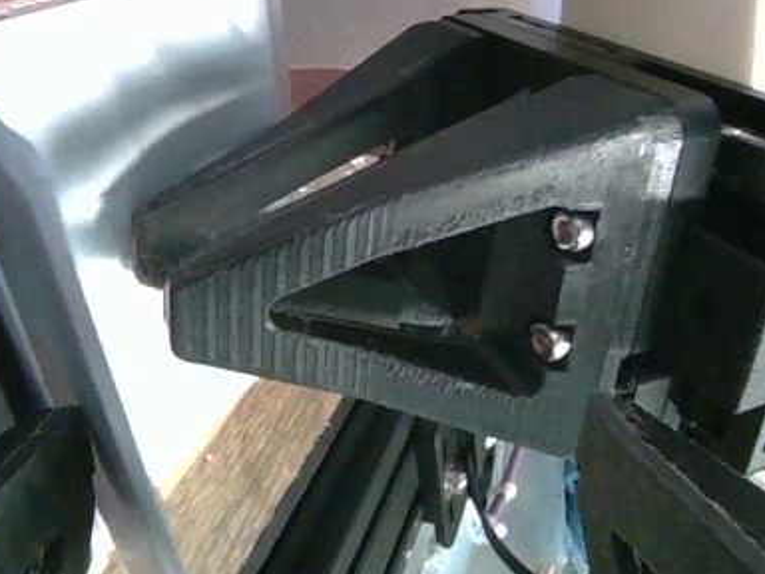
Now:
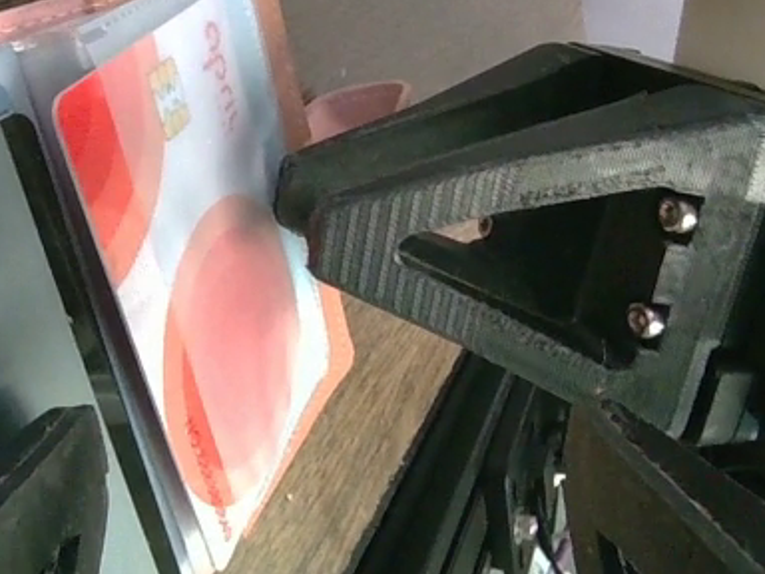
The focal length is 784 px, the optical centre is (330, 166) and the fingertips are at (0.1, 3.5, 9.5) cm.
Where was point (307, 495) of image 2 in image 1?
[228, 456]
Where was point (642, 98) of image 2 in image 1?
[523, 100]
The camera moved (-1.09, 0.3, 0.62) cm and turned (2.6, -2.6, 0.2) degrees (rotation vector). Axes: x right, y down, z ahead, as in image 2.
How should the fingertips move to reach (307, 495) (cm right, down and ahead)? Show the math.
In image 1: (228, 456)
Lens distortion: small
With the camera's turn undone = (228, 456) rotated by (-2.6, 2.6, -0.2) degrees = (264, 496)
Shift in x = 264 - 307 = -43 px
Pixels from centre = 264 - 330 = -66 px
Depth = (focal length · move right - pixels from centre · move ahead) / shift = (784 · (-1.09) - (-66) · 0.62) / (-43) = (-854.56 - (-40.92)) / (-43) = -813.64 / (-43) = 18.9 cm
Right of the camera = (x - centre x) · depth / focal length = (307 - 330) · 18.9 / 784 = -0.6 cm
Down from the camera = (y - centre y) · depth / focal length = (495 - 166) · 18.9 / 784 = 7.9 cm
From the fingertips = (right, down, depth) - fingertips = (-0.6, 7.9, 18.9) - (0.1, 3.5, 9.5) = (-0.7, 4.4, 9.4) cm
Between the fingers? no
